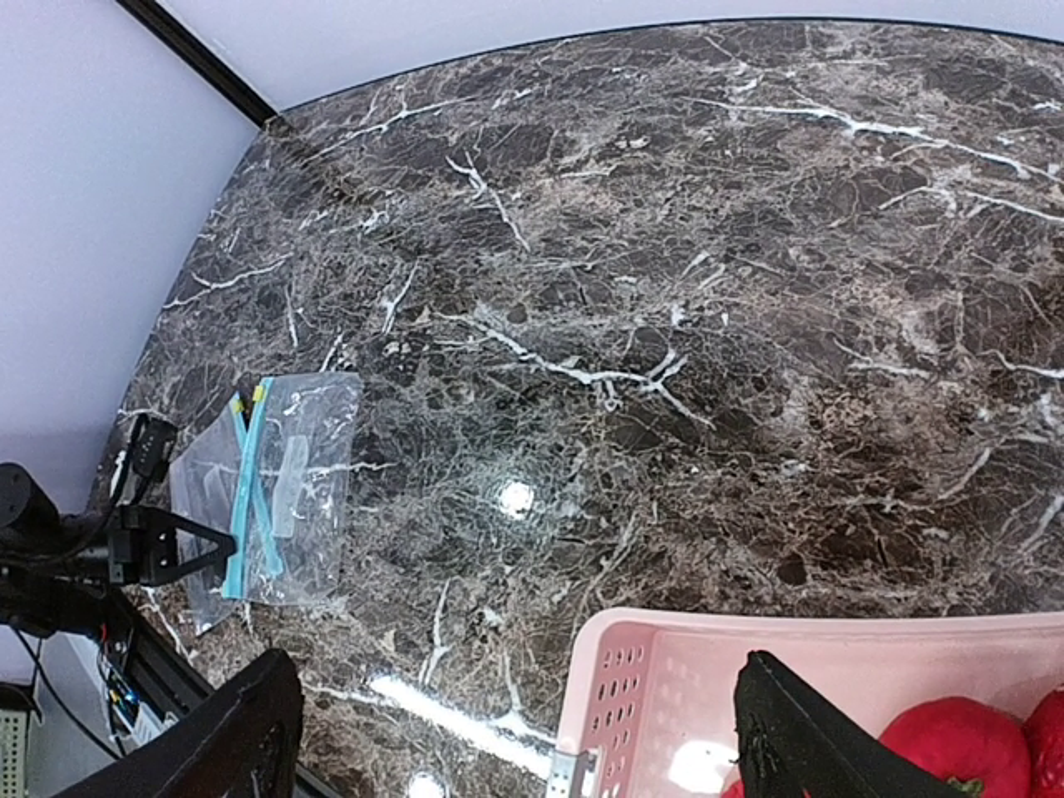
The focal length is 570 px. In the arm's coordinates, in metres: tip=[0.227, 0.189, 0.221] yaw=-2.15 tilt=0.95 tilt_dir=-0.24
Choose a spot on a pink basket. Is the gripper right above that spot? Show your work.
Pink basket: at (649, 715)
Going straight down, the gripper lands at: (690, 651)
Error right in the picture ≈ -0.023 m
Error up in the picture ≈ -0.034 m
Picture right, in the arm's axes = (cos(yaw), sin(yaw)) = (cos(-2.15), sin(-2.15)) = (-0.547, -0.837)
Picture up, in the arm's axes = (-sin(yaw), cos(yaw)) = (0.837, -0.547)
Move = error right * picture right + error up * picture up = -0.023 * (-0.547, -0.837) + (-0.034) * (0.837, -0.547) = (-0.016, 0.038) m
Target = tip + move = (0.227, 0.189) + (-0.016, 0.038) = (0.211, 0.227) m
Length of the move = sqrt((-0.016)^2 + 0.038^2) = 0.041 m
Lined up (within 0.02 m)? 0.041 >= 0.02, so no
